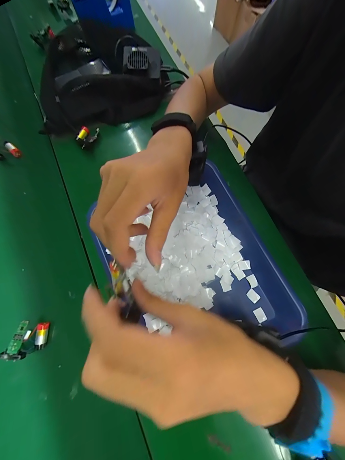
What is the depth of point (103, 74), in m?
0.327
